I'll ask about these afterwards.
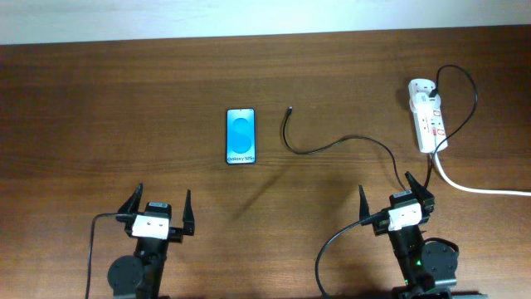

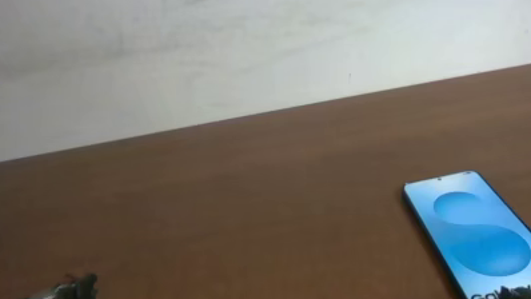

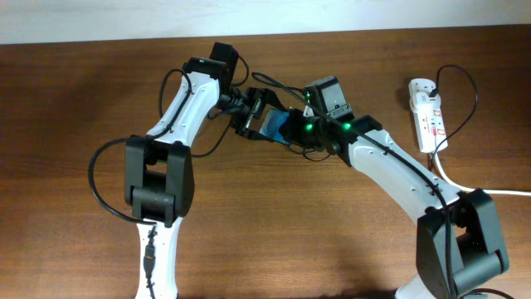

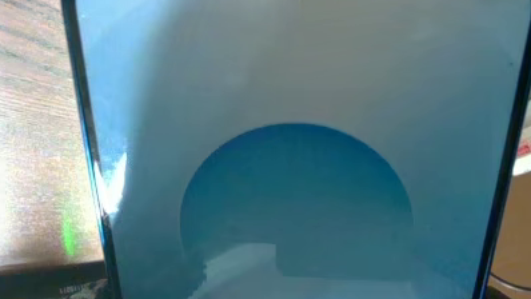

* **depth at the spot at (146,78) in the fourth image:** 73 mm
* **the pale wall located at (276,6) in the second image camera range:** 566 mm
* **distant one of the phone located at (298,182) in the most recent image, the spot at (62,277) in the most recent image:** The spot at (62,277) in the most recent image
